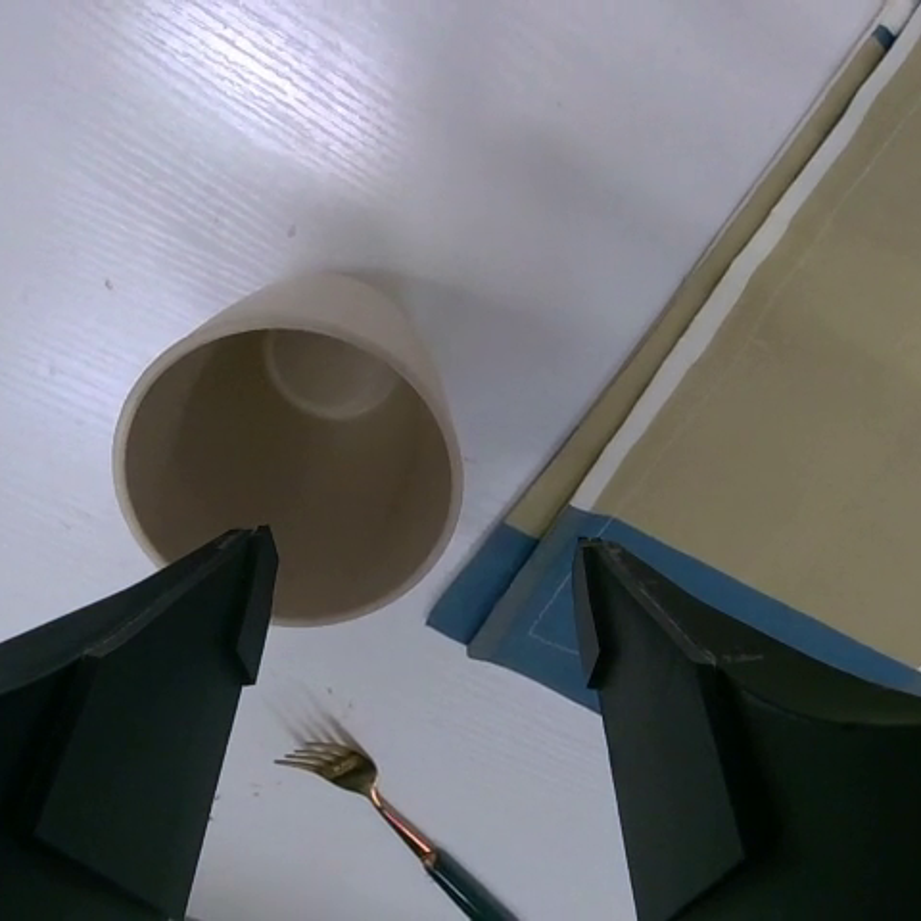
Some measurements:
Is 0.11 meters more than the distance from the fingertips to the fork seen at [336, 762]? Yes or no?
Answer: No
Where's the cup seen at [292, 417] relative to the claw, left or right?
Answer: left
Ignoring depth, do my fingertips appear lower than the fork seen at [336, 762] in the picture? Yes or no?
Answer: No
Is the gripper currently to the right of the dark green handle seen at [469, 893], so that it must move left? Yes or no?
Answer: No
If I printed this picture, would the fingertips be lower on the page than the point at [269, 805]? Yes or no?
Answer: No
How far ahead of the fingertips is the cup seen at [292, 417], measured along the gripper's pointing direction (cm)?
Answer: 10.2
